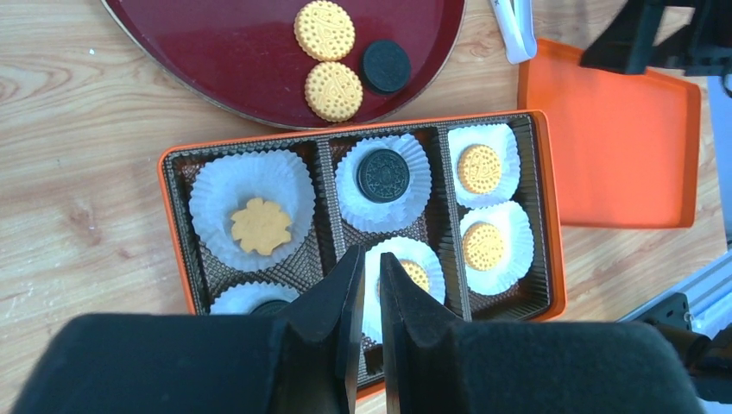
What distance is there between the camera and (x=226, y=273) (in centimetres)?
27.7

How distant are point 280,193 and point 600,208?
0.392 metres

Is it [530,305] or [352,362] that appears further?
[530,305]

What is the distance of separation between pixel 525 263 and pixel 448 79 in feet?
0.656

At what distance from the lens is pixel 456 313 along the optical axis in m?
0.334

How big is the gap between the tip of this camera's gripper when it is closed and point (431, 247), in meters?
0.203

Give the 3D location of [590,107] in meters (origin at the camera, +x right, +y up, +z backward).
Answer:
(0.263, 0.125, -0.447)

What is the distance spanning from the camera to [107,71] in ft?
0.830

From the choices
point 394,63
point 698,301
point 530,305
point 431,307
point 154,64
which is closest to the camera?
point 431,307

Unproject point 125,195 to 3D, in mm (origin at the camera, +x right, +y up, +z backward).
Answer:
(-174, 11, -260)

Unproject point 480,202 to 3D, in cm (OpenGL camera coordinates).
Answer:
(10.5, 0.8, -36.3)

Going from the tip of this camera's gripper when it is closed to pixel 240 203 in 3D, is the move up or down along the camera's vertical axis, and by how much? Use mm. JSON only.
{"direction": "up", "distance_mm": 24}

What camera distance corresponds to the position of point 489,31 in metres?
0.383

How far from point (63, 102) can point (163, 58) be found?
70 mm

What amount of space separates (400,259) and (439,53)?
19.0 cm

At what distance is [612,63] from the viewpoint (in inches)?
13.07

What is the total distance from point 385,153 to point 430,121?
47 millimetres

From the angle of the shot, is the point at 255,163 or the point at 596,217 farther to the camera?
the point at 596,217

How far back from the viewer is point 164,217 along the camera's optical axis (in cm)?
27.0

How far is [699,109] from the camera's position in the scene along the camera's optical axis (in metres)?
0.523

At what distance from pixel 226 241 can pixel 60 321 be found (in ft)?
0.387

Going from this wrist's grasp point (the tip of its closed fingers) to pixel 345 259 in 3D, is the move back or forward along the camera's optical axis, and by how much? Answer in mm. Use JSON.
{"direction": "back", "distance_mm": 22}

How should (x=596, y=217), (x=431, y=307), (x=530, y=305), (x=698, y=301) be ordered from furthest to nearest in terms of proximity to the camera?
(x=698, y=301)
(x=596, y=217)
(x=530, y=305)
(x=431, y=307)

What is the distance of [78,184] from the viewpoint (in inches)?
9.79

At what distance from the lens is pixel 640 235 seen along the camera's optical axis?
0.494 metres

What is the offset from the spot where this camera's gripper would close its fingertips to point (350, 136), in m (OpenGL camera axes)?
(-0.016, 0.075, -0.134)

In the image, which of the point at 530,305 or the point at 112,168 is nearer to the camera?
the point at 112,168
